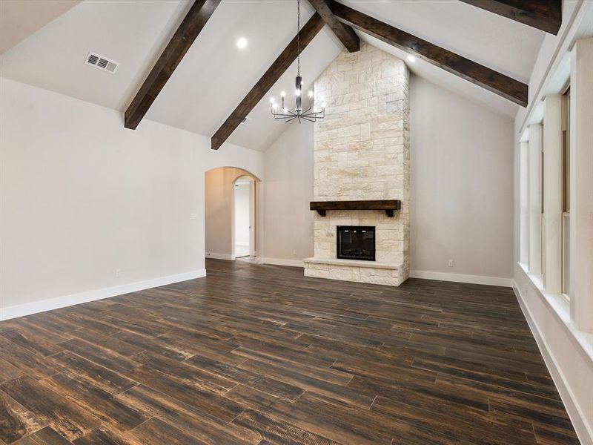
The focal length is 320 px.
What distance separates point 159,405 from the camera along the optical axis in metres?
2.13

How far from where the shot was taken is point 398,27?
4.67m

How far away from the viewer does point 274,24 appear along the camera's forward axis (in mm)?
5141

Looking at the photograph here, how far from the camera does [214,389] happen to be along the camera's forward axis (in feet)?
7.61

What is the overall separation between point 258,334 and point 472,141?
16.8 ft

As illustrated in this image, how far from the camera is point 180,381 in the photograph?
243 centimetres

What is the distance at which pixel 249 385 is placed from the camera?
7.80 feet

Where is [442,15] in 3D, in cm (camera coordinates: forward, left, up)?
(360, -166, 235)

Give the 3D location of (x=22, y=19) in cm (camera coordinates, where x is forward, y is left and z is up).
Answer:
(295, 254, 188)

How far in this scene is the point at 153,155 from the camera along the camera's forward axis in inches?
224

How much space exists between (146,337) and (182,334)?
36 centimetres

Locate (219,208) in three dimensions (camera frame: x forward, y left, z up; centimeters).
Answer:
(927, 226, 42)

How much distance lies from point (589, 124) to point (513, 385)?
1.86 m

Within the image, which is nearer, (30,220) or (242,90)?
(30,220)

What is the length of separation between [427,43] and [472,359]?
163 inches

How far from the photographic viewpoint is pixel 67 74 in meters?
4.18

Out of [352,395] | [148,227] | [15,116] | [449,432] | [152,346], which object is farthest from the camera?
[148,227]

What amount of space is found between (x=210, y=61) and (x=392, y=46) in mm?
3065

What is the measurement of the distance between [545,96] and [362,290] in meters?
3.56

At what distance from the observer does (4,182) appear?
3.89 meters

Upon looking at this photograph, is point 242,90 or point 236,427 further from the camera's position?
point 242,90

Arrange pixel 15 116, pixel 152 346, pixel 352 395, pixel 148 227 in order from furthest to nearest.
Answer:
pixel 148 227
pixel 15 116
pixel 152 346
pixel 352 395

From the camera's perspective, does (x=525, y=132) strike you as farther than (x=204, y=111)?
No
